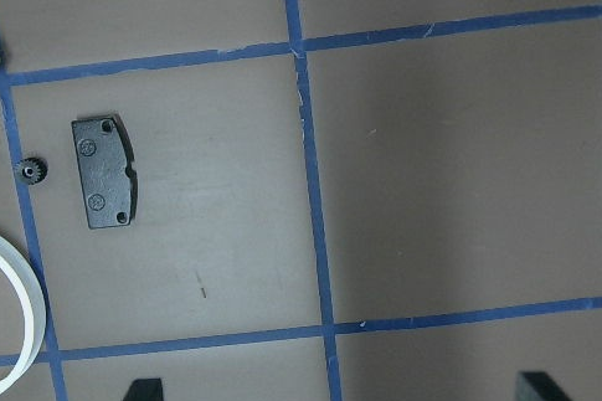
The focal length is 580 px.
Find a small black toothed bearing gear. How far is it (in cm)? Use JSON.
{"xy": [31, 169], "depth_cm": 46.5}
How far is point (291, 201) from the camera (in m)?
0.474
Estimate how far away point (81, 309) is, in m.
0.495
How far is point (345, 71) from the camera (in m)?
0.455
